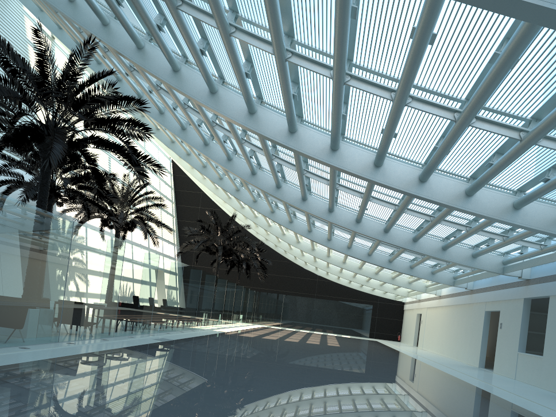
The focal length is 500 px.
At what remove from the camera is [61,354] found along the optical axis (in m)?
8.93

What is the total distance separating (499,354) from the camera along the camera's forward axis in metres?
17.0

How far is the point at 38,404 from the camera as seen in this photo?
16.4ft

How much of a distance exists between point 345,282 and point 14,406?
3637 cm

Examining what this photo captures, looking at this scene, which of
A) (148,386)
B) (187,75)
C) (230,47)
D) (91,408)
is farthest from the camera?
(187,75)

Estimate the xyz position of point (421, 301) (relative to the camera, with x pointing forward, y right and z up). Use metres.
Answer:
(32.90, 9.57, -6.17)

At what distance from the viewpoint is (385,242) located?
16.3 meters

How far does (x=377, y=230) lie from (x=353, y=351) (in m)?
6.77

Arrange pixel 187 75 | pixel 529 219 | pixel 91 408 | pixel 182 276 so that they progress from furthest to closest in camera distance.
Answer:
pixel 182 276 → pixel 187 75 → pixel 529 219 → pixel 91 408

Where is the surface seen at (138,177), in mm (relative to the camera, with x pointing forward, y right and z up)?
(11405, -3095, 653)

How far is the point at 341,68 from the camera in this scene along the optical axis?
7410 millimetres

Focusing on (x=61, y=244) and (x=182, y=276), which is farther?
(x=182, y=276)

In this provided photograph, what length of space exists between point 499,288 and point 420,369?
4989mm

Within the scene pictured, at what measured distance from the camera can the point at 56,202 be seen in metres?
18.6

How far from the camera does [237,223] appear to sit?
4247 cm

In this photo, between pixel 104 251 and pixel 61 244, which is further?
pixel 104 251

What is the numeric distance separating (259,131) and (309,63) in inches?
124

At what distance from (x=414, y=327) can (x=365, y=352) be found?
1492 cm

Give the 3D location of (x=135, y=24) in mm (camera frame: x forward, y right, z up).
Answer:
(11813, -3099, 3899)

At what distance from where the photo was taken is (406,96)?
742 centimetres

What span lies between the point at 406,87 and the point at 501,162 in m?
2.38

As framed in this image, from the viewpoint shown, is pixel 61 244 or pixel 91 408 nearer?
pixel 91 408

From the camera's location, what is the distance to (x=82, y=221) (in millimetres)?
21721
